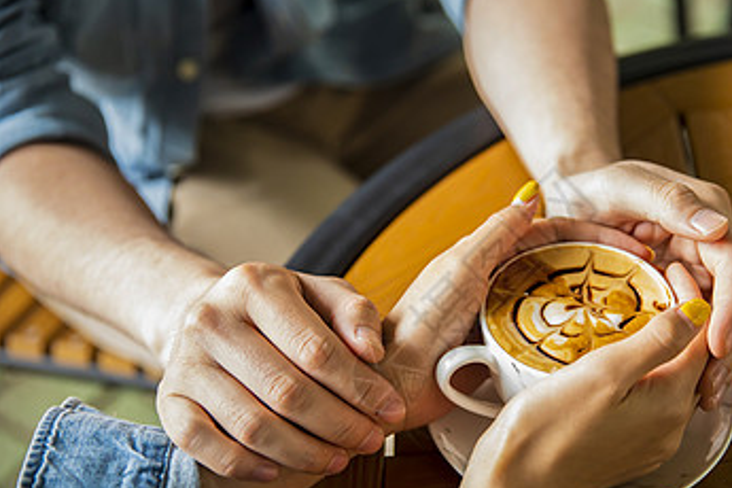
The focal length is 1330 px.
What's the overall length of the coffee cup near (554, 315), in millimeters?
Answer:
120
In this picture, how far from the camera is the white ceramic cup near (501, 359), in millimeters?
Answer:
637
Compute the real length of the white ceramic cup near (501, 359). Measure in millimeters.
Answer:
112
